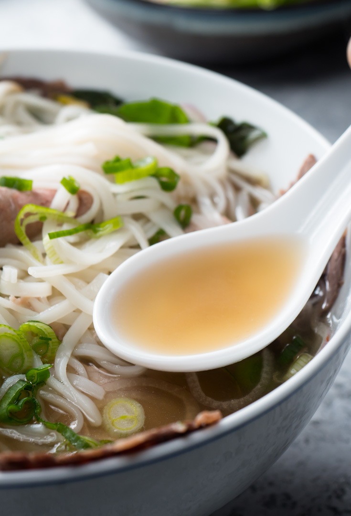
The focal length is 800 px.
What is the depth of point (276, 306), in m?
0.24
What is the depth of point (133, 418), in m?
0.22
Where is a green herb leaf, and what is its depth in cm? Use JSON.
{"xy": [153, 112], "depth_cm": 32.1}
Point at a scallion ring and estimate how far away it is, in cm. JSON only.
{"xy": [90, 229], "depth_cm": 26.3}
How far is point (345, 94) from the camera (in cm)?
41.8
